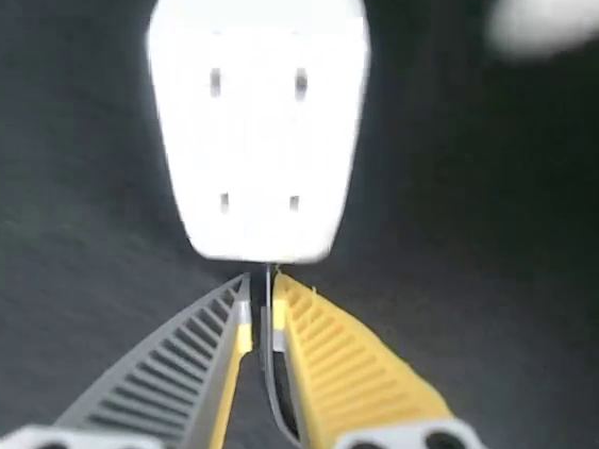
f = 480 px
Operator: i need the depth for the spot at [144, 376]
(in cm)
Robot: ~9.0 cm
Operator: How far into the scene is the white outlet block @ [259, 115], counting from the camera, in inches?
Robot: ~2.9 in
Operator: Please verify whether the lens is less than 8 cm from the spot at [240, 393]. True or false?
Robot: false
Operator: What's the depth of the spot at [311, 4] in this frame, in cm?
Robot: ~6.7 cm
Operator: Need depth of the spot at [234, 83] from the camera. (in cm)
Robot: ~7.0 cm
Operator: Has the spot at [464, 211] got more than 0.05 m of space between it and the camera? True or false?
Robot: true
